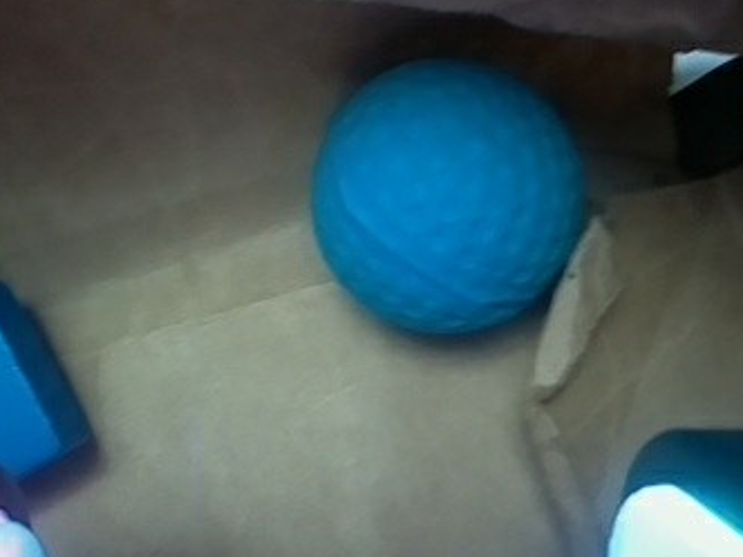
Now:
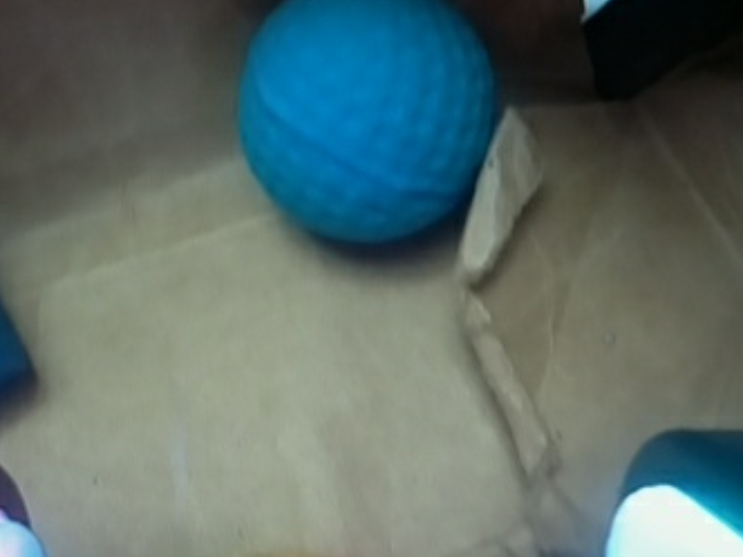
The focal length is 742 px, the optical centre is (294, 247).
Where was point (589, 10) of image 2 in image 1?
[679, 83]
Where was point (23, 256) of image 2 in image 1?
[82, 312]
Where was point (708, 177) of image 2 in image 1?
out of view
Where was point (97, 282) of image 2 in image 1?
[157, 347]
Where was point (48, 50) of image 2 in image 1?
[112, 113]
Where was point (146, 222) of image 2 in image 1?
[207, 285]
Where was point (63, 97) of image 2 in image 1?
[126, 157]
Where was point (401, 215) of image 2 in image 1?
[475, 321]
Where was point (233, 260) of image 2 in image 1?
[295, 332]
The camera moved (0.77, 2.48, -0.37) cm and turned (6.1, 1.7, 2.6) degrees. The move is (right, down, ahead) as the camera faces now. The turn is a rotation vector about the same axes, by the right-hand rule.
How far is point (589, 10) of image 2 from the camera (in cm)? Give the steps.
Same point in image 1: (679, 83)
Lens distortion: too large to triangulate
Estimated depth ≈ 13.0 cm
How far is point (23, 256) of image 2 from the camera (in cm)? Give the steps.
Same point in image 1: (82, 312)
Lens distortion: small
Corrected for the turn = (82, 312) rotated by (-6.1, -1.7, -2.6) degrees = (59, 404)
Shift in y = 404 − 256 = 148 px
Pixels from centre = 404 − 247 = 157 px
Depth = (focal length × move down − pixels from centre × move ahead) ÷ shift = (742 × 2.48 − 157 × (-0.37)) ÷ 148 = (1840.16 − (-58.09)) ÷ 148 = 1898.25 ÷ 148 = 12.8 cm
